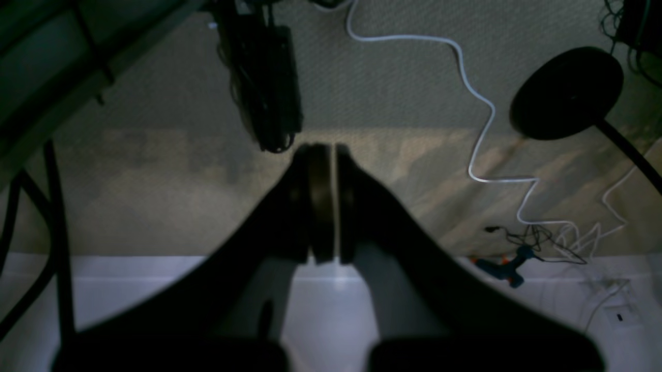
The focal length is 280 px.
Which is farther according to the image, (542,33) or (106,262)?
(106,262)

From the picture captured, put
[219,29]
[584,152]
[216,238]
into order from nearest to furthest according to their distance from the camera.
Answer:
1. [219,29]
2. [584,152]
3. [216,238]

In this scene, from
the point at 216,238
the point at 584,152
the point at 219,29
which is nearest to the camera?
the point at 219,29

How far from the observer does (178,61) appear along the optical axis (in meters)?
0.60

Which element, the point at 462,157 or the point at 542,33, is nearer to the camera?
the point at 542,33

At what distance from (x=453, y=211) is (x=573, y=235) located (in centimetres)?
53.8

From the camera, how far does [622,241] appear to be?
1116 mm

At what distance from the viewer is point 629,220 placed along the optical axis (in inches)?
40.20

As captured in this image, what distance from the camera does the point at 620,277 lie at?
115.3 cm

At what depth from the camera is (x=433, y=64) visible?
0.60 m

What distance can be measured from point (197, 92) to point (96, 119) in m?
0.28

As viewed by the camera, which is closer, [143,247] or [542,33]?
[542,33]

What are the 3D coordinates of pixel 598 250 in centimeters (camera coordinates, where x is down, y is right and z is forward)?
(26.3, 109.4, 115.0)

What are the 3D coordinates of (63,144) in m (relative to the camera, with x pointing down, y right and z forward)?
(-0.111, -0.708, 0.740)

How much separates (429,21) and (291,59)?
272 mm

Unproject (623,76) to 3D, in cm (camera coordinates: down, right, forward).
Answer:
(-24.1, 64.2, 61.1)

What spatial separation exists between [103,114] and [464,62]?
2.764 feet

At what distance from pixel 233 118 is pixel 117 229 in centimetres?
68.0

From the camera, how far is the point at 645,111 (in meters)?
0.69

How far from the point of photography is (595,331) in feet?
3.43

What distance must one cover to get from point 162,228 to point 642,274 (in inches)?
75.42

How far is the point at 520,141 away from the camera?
74.7 cm

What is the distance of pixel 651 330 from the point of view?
1.04 m
